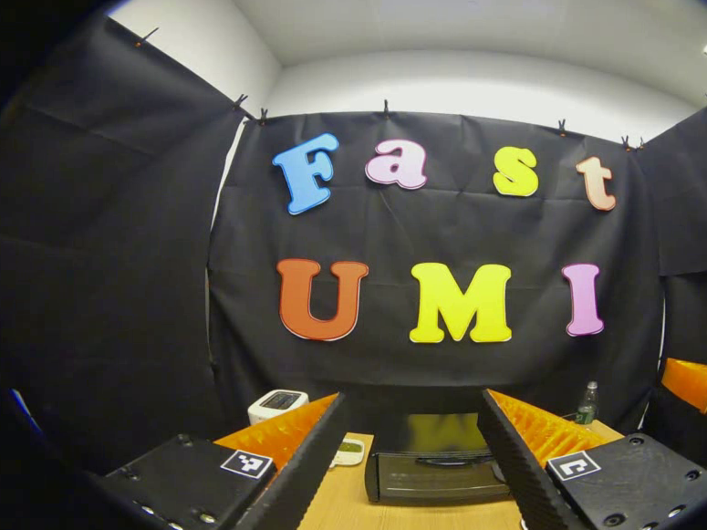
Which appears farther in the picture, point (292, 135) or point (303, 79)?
point (303, 79)

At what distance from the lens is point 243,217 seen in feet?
3.31

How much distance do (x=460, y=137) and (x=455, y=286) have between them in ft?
2.13

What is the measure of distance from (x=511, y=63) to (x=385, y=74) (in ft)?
2.44

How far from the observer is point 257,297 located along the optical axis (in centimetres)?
96.0

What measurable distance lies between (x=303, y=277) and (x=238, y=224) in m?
0.33

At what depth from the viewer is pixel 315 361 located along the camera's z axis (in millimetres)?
908

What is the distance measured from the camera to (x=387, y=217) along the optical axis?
95.6 centimetres

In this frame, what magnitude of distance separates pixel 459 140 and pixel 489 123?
165 mm

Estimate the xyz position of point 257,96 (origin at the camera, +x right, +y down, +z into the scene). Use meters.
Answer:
(-0.676, -1.171, 1.475)

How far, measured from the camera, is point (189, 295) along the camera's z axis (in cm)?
87.6

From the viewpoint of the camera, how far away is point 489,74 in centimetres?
114.9

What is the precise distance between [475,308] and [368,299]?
13.68 inches

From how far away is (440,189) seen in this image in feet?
3.10

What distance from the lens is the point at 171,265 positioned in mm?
824

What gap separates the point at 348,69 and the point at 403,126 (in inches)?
35.78

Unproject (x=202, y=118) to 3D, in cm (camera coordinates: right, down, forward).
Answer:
(-64.2, -64.1, 90.6)

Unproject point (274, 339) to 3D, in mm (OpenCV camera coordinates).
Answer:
(-277, 278, 933)

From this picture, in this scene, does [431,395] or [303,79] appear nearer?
[431,395]

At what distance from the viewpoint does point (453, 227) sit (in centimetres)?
91.9

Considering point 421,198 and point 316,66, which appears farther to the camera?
point 316,66
